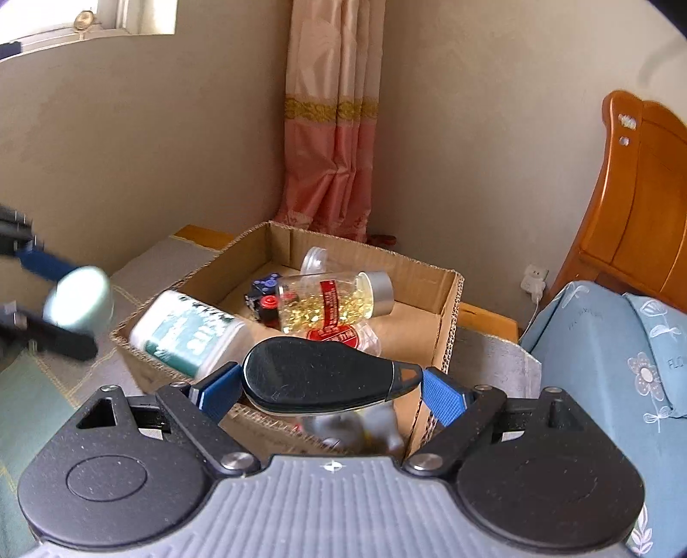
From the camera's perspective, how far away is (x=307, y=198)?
832 millimetres

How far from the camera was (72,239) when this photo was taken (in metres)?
0.360

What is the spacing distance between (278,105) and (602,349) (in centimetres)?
99.8

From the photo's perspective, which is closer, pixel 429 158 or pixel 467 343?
pixel 467 343

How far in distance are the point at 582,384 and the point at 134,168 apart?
97.3 centimetres

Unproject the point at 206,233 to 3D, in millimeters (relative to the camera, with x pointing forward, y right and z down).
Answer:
(500, -216, -104)

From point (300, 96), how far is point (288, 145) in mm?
147

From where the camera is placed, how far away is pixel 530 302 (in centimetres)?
106.5

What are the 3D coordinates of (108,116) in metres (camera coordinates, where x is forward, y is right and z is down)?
(0.337, -0.345, -0.273)

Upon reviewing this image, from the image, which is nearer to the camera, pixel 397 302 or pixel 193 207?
pixel 397 302

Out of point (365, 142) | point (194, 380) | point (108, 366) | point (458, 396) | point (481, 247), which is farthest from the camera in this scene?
point (481, 247)

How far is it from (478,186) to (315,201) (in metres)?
0.553

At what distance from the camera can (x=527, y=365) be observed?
0.347 m

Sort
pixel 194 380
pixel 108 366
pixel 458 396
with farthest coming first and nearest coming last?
pixel 108 366, pixel 194 380, pixel 458 396

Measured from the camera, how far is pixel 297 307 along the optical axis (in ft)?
0.839

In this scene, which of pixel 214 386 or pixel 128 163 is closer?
pixel 214 386

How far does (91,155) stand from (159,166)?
15.3cm

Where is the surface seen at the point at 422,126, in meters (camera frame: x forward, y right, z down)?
(0.903, 0.284, -0.545)

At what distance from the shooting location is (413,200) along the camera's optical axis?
3.463 ft

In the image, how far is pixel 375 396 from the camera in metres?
0.130

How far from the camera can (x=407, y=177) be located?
3.339 ft

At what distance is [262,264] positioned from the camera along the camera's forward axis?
1.373ft

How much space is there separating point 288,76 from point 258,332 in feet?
2.165
